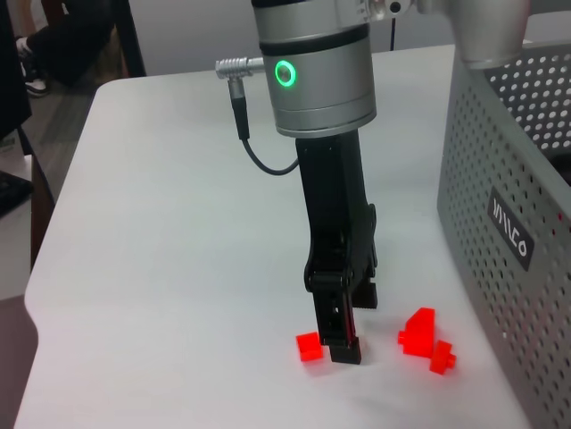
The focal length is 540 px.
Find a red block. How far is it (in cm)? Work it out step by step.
Location: (417, 337)
Edges: (415, 355), (418, 311)
Apparent size = √((418 - 415)² + (355 - 311)²) = 44 px
Real size ≈ 3.0 cm
Distance from the camera = focal length · real size / apparent size = 540 · 3.0 / 44 = 36.8 cm
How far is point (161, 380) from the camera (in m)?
0.37
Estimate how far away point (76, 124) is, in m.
2.12
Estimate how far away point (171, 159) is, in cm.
58.0
